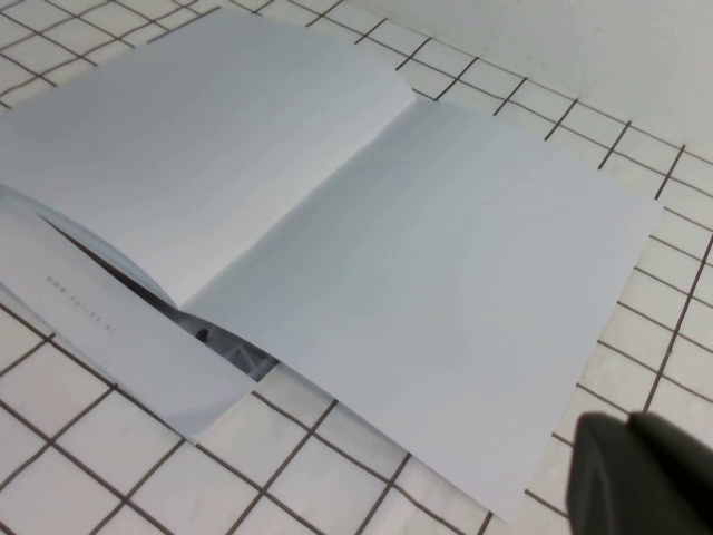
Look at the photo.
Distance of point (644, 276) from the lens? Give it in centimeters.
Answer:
It's about 46.3 cm away.
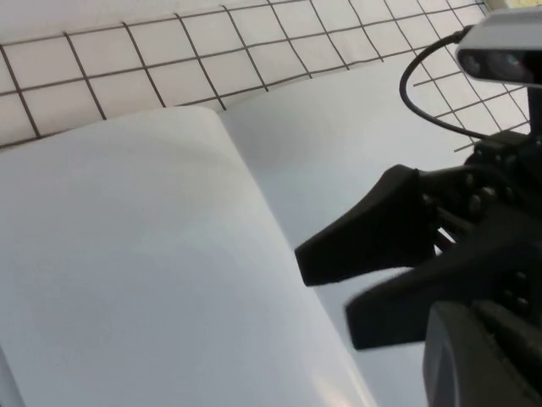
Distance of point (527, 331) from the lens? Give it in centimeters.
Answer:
It's about 9.5 cm away.
